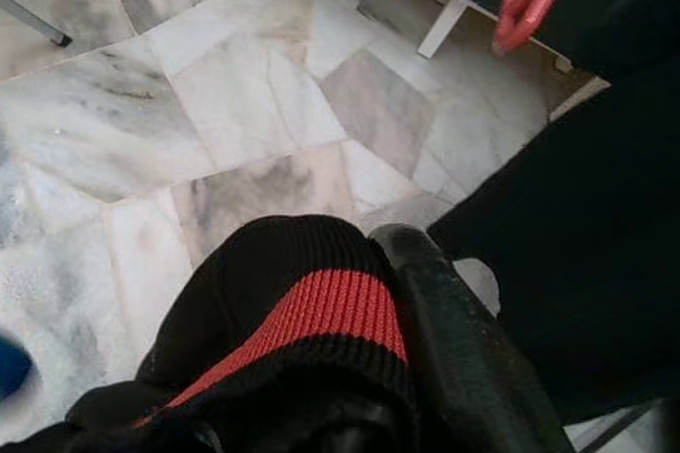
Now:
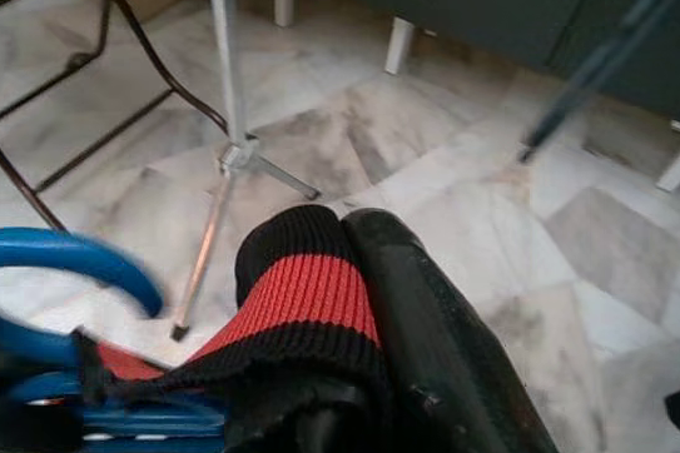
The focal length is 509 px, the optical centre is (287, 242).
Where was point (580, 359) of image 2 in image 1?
[343, 213]
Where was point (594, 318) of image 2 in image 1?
[357, 174]
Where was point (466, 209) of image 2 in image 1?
[242, 66]
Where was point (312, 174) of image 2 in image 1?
[62, 16]
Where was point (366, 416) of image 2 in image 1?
on the gripper
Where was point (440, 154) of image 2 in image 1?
[217, 4]
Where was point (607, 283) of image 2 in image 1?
[371, 141]
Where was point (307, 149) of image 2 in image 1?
out of view
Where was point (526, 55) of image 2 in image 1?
out of view
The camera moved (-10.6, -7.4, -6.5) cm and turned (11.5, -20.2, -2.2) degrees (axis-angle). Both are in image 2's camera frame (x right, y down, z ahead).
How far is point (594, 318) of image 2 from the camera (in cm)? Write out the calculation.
Match in image 1: (357, 174)
Lens distortion: small
Without the rotation = (357, 174) rotated by (-11.5, 20.2, 2.2) degrees = (558, 283)
Disparity in x = 558 - 594 = -36 px
Pixels from centre = 558 - 287 = 271 px
Depth = (focal length × move right - pixels from centre × move ahead) / disparity = (509 × (-10.6) - 271 × (-6.5)) / (-36) = (-5395.4 - (-1761.5)) / (-36) = -3633.9 / (-36) = 100.9 cm
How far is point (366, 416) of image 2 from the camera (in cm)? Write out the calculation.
Match in image 1: it moves with the camera, so can't triangulate
Depth by eye ≈ 8.6 cm
